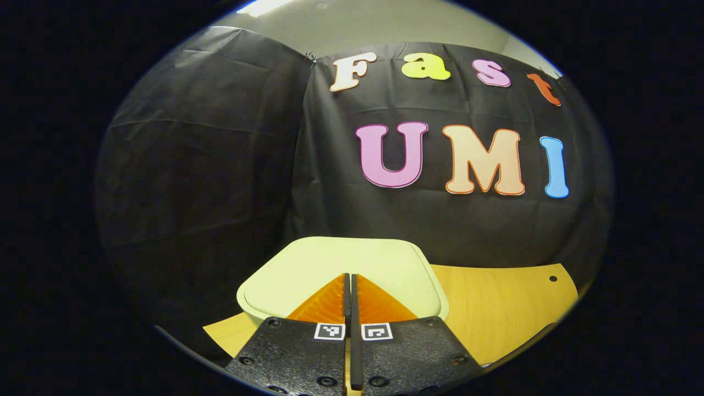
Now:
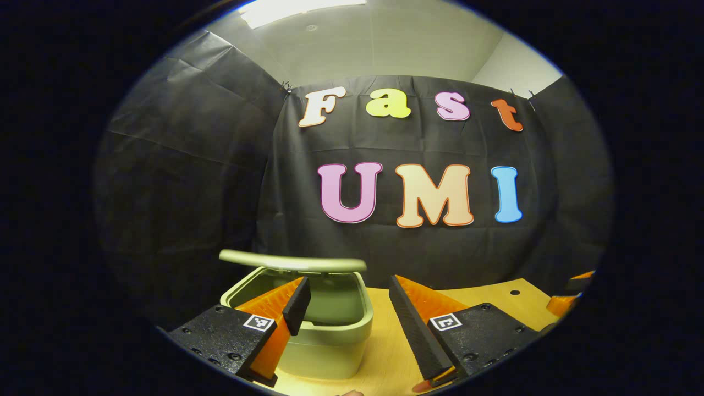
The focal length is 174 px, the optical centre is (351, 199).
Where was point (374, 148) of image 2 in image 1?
[417, 108]
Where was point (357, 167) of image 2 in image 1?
[400, 127]
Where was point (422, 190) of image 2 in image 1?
[472, 153]
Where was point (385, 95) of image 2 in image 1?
[420, 59]
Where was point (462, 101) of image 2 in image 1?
[500, 69]
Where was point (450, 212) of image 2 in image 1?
[501, 179]
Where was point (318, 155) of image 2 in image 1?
[355, 117]
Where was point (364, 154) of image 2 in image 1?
[407, 114]
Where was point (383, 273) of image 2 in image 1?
[430, 245]
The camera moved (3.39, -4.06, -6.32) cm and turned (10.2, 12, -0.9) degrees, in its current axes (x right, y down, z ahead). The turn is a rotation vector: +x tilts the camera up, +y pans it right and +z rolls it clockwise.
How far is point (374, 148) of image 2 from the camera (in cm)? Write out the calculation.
Match in image 1: (417, 108)
Lens distortion: too large to triangulate
Depth ≈ 74.3 cm
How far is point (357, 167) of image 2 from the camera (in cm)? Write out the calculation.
Match in image 1: (400, 127)
Lens distortion: too large to triangulate
Depth ≈ 74.5 cm
